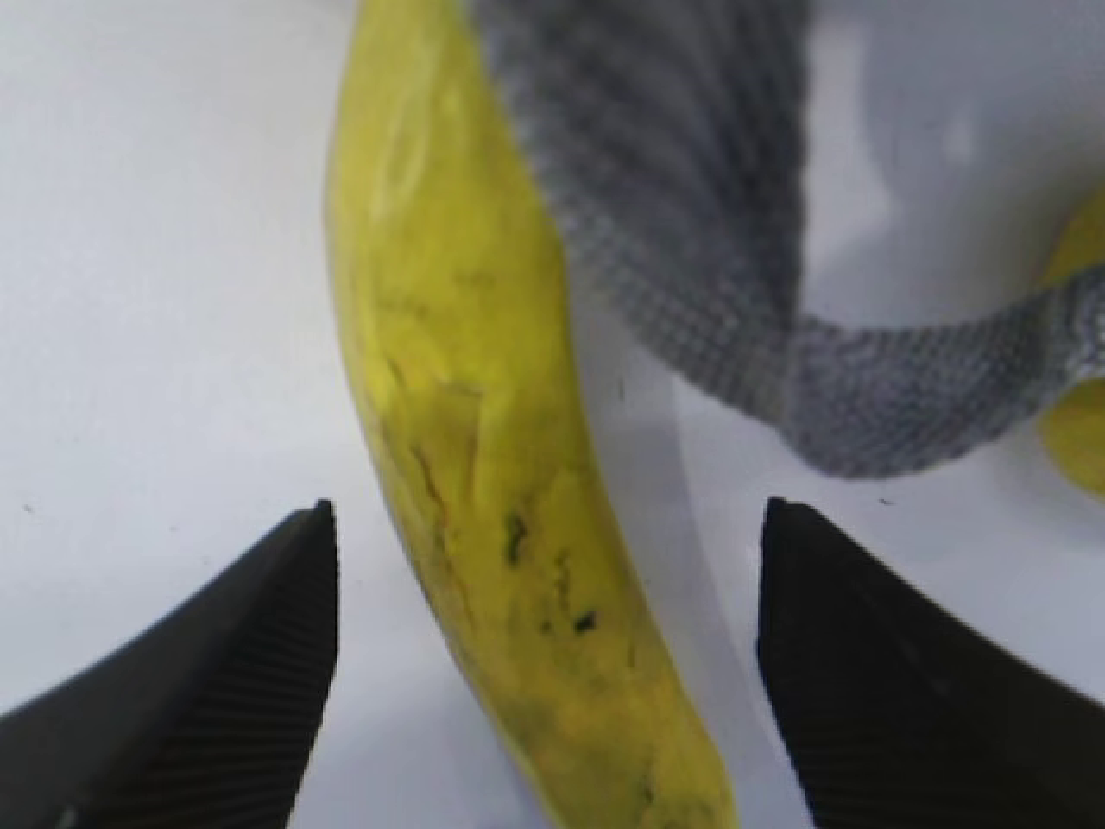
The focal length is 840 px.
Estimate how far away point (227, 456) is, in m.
0.157
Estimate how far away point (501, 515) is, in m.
0.125
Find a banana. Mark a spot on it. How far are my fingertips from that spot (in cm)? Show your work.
Where the fingertips would meet: pixel (548, 561), depth ≈ 12.1 cm
Banana: pixel (451, 294), depth ≈ 11.5 cm
Forward = object depth − fingertip depth = 11.5 − 12.1 = -0.6 cm
Right of the fingertips ≈ -1.3 cm
Down from the fingertips ≈ -3.8 cm
Total distance = √(forward² + right² + down²) = √((-0.6)² + (-1.3)² + (-3.8)²) = 4.1 cm
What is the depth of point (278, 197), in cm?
14.9
